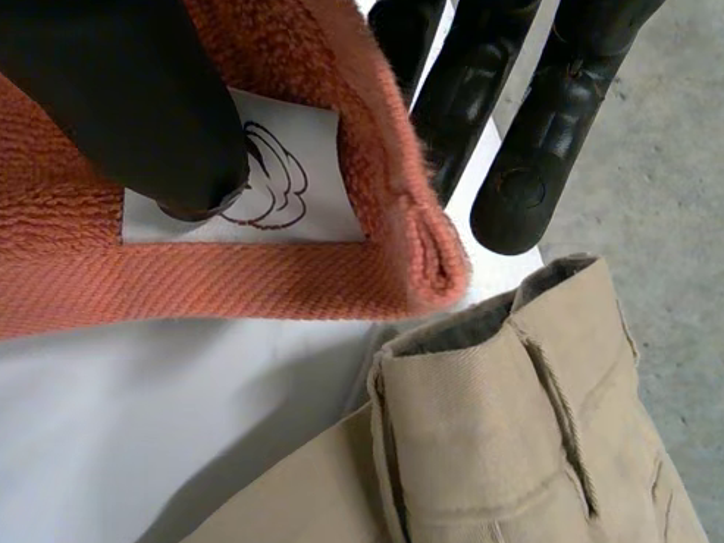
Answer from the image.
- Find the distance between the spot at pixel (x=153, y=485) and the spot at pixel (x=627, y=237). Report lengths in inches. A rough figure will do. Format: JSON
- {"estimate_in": 19}
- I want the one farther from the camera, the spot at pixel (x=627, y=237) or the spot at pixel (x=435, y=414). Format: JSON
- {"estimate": "spot at pixel (x=627, y=237)"}
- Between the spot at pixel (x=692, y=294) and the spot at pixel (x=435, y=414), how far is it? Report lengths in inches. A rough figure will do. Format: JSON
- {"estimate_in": 20}
